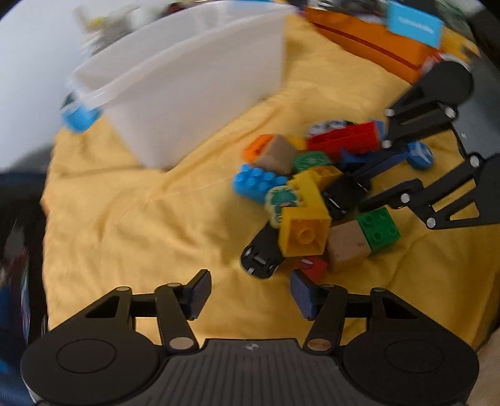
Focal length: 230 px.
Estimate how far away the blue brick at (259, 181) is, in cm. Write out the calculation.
True size ≈ 2.8 cm
Opposite edges: (253, 200), (263, 170)
Size in pixels = √((263 − 253)² + (200 − 170)²) = 32 px
Depth = focal length × true size / size in pixels = 230 × 2.8 / 32 = 20.1 cm
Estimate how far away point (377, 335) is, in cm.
6.1
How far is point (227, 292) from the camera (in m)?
0.177
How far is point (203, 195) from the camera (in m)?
0.225
